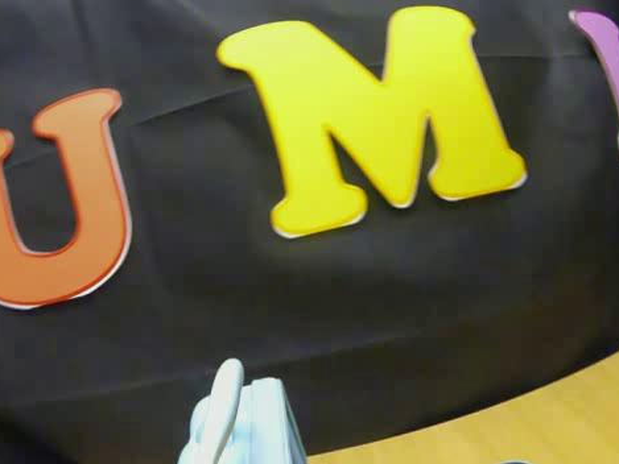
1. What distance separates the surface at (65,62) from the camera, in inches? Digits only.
18.4
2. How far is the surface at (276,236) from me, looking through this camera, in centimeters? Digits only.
49.0
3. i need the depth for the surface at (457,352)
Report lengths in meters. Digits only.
0.519
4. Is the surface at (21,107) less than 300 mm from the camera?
no
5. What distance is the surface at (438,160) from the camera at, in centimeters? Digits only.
50.5
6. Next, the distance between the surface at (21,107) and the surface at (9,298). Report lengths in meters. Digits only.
0.307
